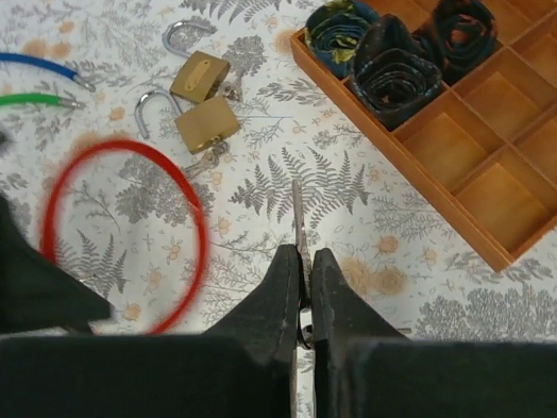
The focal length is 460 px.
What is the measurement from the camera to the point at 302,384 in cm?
10.9

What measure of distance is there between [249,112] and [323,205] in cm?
15.3

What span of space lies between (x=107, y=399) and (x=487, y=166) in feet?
1.640

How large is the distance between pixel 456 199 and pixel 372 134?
115 mm

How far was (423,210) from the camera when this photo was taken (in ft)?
1.612

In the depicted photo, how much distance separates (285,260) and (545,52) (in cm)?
53.1

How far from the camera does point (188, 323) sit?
19.55 inches

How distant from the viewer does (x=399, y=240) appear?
19.11 inches

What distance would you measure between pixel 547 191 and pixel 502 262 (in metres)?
0.090

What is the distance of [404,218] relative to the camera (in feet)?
1.613

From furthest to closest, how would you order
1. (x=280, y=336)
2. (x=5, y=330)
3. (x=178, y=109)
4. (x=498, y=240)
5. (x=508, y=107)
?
(x=178, y=109) > (x=508, y=107) > (x=498, y=240) > (x=5, y=330) > (x=280, y=336)

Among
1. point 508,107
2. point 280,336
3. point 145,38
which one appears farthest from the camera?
point 145,38

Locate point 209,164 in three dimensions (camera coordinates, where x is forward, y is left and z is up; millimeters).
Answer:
(552, 80, 53)

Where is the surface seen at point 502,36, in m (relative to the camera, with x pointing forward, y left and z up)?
(0.524, -0.267, 0.205)

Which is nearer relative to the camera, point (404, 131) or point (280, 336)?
point (280, 336)

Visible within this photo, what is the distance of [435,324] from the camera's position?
452 mm

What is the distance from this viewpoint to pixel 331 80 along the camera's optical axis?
0.507 m

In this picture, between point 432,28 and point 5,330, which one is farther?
point 432,28

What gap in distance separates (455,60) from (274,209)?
0.252m

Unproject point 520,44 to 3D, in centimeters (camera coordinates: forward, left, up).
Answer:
(49.4, -27.3, 18.6)

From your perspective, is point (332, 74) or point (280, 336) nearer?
point (280, 336)

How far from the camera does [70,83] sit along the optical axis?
62.5 centimetres

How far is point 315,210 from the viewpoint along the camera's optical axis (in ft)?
1.682
